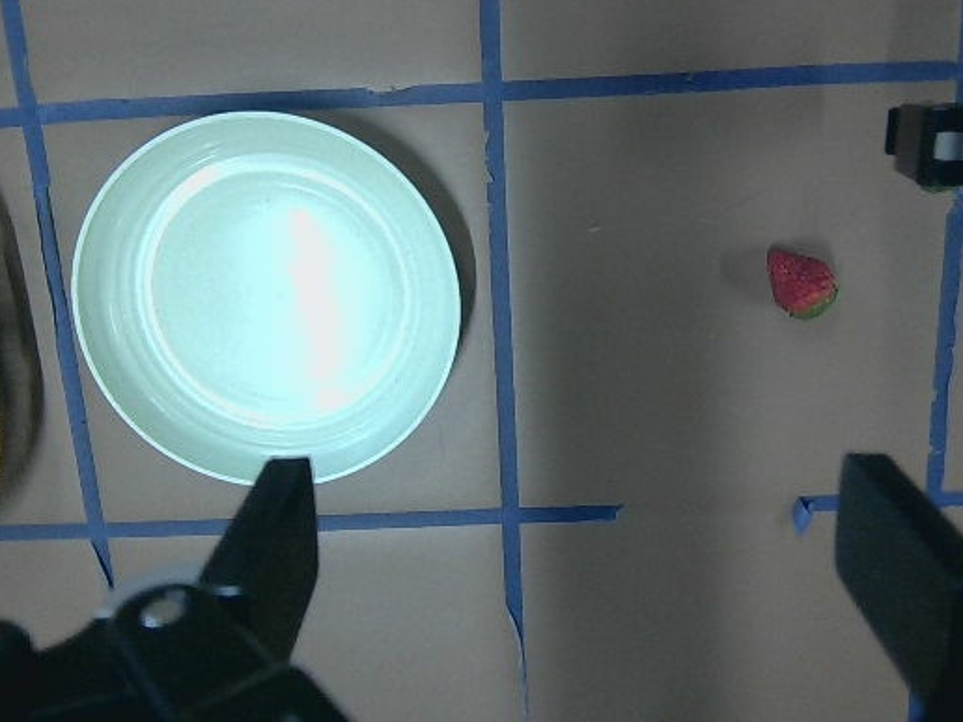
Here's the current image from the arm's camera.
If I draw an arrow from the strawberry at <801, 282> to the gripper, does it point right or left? left
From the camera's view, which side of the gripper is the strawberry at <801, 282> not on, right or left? left
